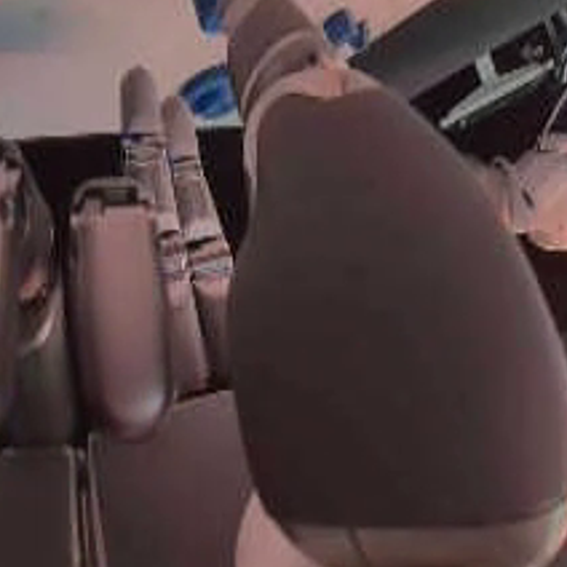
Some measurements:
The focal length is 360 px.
**Question:** I'd like the distance from the camera to the surface at (464, 9).
**Answer:** 32.3 cm

**Question:** I'd like the distance from the camera to the surface at (60, 94).
**Answer:** 18.5 cm

**Question:** I'd like the distance from the camera to the surface at (357, 9).
**Answer:** 22.9 cm

**Question:** I'd like the distance from the camera to the surface at (22, 86).
**Answer:** 15.5 cm

**Question:** I'd like the distance from the camera to the surface at (20, 76).
**Answer:** 14.6 cm

